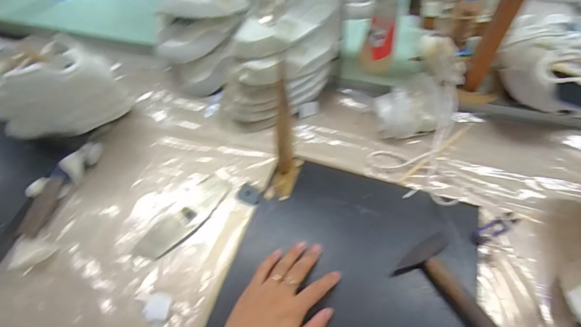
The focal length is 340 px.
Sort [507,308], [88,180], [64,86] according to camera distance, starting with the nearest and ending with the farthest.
[507,308] → [64,86] → [88,180]

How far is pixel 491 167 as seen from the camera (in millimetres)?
537

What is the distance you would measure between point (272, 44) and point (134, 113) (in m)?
0.29

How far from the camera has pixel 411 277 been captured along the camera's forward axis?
0.42 metres

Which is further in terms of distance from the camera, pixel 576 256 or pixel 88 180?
pixel 88 180

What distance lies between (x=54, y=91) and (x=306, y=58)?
36.6 centimetres

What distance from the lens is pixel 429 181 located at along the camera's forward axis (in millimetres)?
521

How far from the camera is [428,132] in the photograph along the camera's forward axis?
1.848ft

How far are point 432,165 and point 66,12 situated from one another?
0.91 metres

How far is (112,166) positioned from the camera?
1.817 ft

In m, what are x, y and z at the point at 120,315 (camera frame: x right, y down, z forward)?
(-0.213, 0.192, 0.423)

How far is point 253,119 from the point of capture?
1.946ft

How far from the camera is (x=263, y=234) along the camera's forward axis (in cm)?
46.3

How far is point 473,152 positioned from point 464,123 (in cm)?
6.9

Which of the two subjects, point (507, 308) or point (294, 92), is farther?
point (294, 92)

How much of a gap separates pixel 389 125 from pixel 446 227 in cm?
18.1

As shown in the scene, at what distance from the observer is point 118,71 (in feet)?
2.25

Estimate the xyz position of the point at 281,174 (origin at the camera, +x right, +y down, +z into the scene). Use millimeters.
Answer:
(-14, 17, 513)

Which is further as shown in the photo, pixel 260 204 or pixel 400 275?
pixel 260 204

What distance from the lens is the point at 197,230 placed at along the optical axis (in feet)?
1.60

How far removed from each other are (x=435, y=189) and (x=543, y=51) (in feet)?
0.88

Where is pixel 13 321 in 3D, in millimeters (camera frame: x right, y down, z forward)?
(-351, 201, 427)

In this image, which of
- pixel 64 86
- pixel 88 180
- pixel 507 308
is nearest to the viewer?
pixel 507 308
